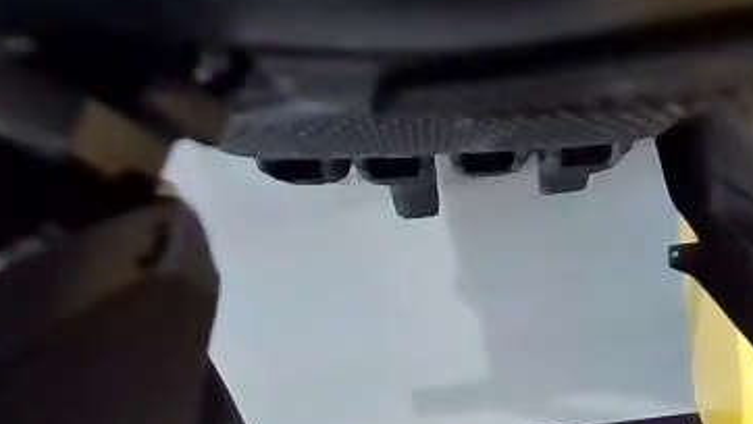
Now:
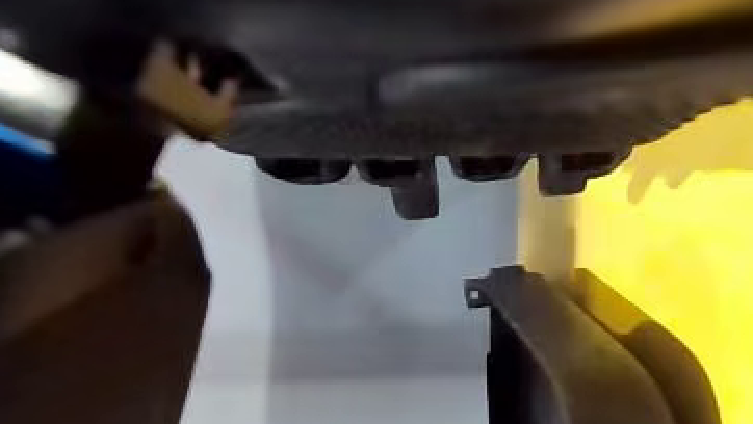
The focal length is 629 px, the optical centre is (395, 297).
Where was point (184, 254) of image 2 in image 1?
on the gripper
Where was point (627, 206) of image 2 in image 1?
out of view
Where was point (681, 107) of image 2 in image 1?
on the gripper
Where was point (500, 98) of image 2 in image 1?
on the gripper
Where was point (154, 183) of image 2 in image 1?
on the gripper
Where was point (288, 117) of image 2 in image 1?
on the gripper
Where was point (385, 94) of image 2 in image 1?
on the gripper
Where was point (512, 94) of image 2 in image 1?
on the gripper
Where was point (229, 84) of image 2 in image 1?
on the gripper
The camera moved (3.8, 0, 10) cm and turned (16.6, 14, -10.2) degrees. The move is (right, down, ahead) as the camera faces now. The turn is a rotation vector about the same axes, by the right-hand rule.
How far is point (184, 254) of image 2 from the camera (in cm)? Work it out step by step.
In image 1: it moves with the camera, so can't triangulate
Estimated depth ≈ 6.2 cm
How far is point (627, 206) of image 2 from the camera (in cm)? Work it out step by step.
In image 1: out of view, so can't triangulate
Estimated depth ≈ 23.4 cm
